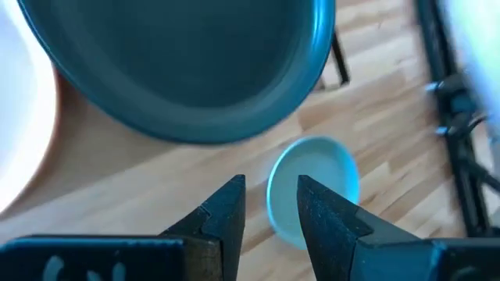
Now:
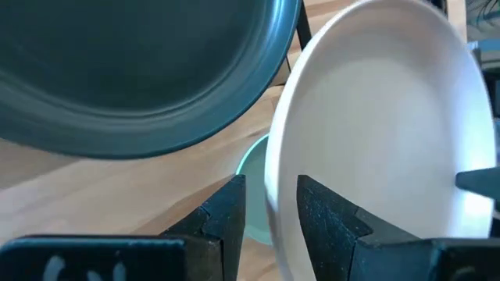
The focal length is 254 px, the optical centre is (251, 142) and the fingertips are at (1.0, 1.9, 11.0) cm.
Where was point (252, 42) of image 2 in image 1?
[299, 50]
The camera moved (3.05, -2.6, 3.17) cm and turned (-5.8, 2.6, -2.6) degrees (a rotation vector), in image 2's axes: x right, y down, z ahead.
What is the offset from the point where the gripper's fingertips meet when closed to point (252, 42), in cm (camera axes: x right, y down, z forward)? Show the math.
Match in image 1: (299, 50)
Lens distortion: small
With the camera's turn undone = (299, 50) rotated by (5.8, -2.6, 2.6) degrees = (294, 23)
Disparity in x = 294 - 252 = 42 px
Pixels from centre = 294 - 251 = 43 px
Depth = (focal length · move right - pixels from centre · move ahead) / disparity = (254 · 3.05 - 43 · 3.17) / 42 = (774.7 - 136.31) / 42 = 638.39 / 42 = 15.2 cm
Right of the camera = (x - centre x) · depth / focal length = (252 - 251) · 15.2 / 254 = 0.1 cm
Down from the camera = (y - centre y) · depth / focal length = (42 - 142) · 15.2 / 254 = -6.0 cm
From the fingertips = (right, down, depth) - fingertips = (0.1, -6.0, 15.2) - (1.0, 1.9, 11.0) = (-0.9, -7.9, 4.2) cm
Between the fingers? no
